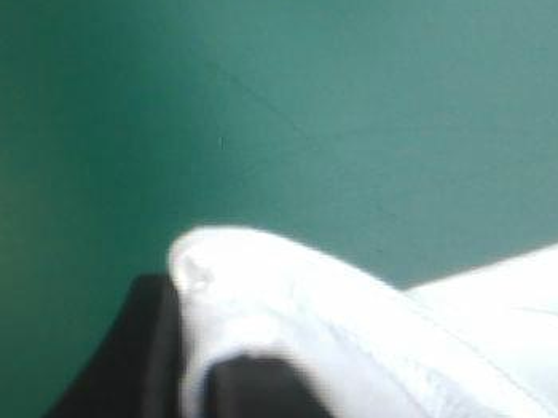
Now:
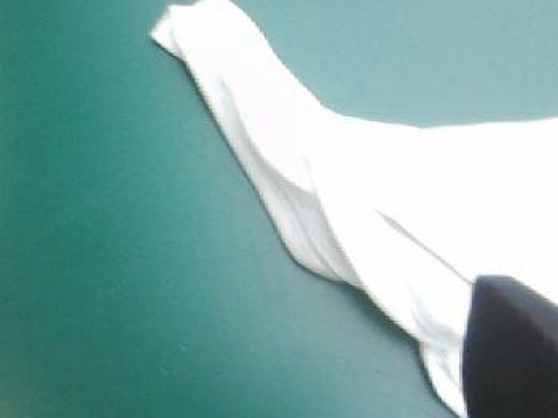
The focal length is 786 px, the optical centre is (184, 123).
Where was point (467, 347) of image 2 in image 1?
on the gripper
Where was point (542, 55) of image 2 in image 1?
[555, 77]
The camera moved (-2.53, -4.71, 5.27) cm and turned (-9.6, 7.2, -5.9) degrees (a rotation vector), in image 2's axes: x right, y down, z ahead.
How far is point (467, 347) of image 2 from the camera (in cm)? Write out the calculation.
In image 1: it moves with the camera, so can't triangulate
Depth ≈ 11.9 cm
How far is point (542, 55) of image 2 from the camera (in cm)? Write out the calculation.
In image 1: (555, 77)
Lens distortion: small
Corrected for the turn = (555, 77) rotated by (9.6, -7.2, 5.9) degrees = (456, -19)
Disparity in x = 456 − 542 = -86 px
Pixels from centre = 456 − 184 = 272 px
Depth = (focal length × move right − pixels from centre × move ahead) / disparity = (786 × (-2.53) − 272 × 5.27) / (-86) = (-1988.58 − 1433.44) / (-86) = -3422.02 / (-86) = 39.8 cm
